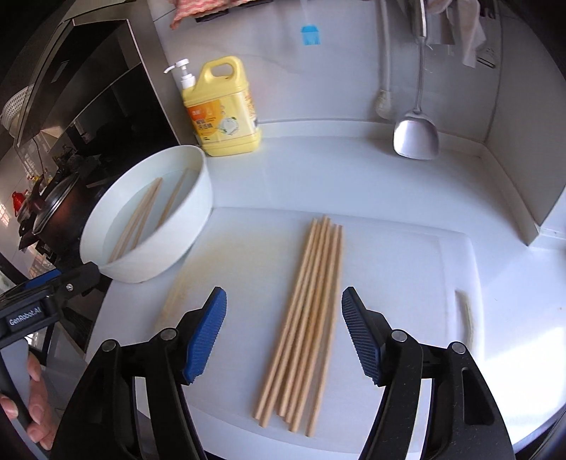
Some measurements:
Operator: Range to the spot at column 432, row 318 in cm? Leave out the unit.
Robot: 18.2
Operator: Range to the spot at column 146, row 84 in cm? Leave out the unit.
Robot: 30.9
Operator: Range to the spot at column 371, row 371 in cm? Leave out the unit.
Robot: 6.7
